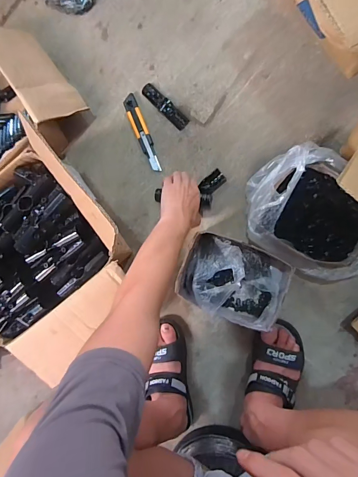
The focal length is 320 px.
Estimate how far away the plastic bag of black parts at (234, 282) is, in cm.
67.8
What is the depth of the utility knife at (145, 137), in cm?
74.6
